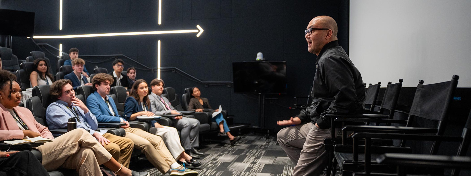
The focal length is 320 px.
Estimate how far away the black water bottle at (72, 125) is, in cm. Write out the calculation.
Edges: (71, 117), (71, 130)
Real span: about 10.1 cm
Apparent span = 130 - 117 = 13 px
Depth = focal length * real span / apparent span = 320 * 10.1 / 13 = 248.6 cm
